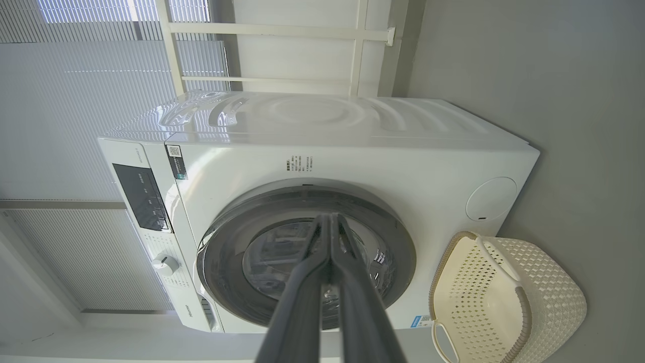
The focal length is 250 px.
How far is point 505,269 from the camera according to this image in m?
0.37

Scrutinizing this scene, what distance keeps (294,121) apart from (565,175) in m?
0.48

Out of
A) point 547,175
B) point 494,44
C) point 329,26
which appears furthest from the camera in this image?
point 329,26

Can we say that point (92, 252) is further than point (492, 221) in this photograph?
Yes

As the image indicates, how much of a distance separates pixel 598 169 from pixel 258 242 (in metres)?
0.57

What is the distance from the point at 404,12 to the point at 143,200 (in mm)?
1017

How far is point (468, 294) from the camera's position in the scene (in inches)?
22.00

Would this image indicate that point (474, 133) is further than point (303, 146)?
Yes

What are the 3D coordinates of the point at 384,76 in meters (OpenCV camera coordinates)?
(0.254, -0.452, 1.039)

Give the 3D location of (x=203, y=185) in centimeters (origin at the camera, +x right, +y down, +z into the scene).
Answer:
(-20.6, 0.5, 41.9)

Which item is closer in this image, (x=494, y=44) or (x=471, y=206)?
(x=471, y=206)

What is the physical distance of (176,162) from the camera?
395mm

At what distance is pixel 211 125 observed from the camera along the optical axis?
45.1 centimetres

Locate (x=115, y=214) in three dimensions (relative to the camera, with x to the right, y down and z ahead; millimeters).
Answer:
(-1243, 186, 1417)

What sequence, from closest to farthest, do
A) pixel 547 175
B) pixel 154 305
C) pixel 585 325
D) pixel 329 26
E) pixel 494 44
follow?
pixel 585 325 → pixel 547 175 → pixel 494 44 → pixel 329 26 → pixel 154 305

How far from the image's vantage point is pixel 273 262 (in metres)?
0.52

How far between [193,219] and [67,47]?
119.8cm

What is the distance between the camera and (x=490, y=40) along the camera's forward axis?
56.9cm

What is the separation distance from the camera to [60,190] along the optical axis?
132.6 cm

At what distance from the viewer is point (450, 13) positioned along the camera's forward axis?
28.97 inches

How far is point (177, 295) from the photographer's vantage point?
1.889ft

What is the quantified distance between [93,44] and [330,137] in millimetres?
1244

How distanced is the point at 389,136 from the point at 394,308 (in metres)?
0.45
